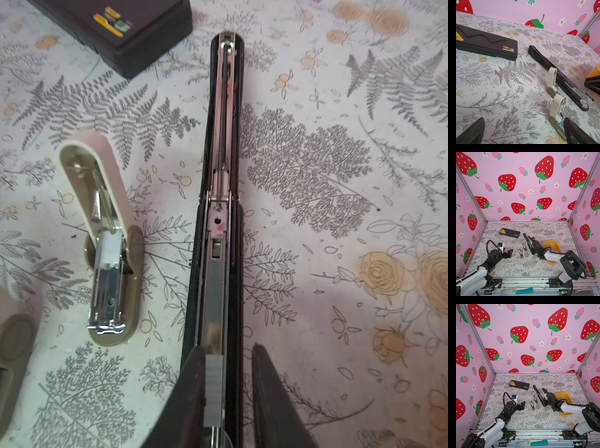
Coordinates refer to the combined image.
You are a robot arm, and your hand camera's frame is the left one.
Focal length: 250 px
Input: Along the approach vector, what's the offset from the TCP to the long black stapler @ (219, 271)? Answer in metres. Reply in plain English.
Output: The long black stapler @ (219, 271): 0.048 m.
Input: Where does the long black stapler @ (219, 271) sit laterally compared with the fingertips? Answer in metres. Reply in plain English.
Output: Roughly 0.003 m left for the long black stapler @ (219, 271).
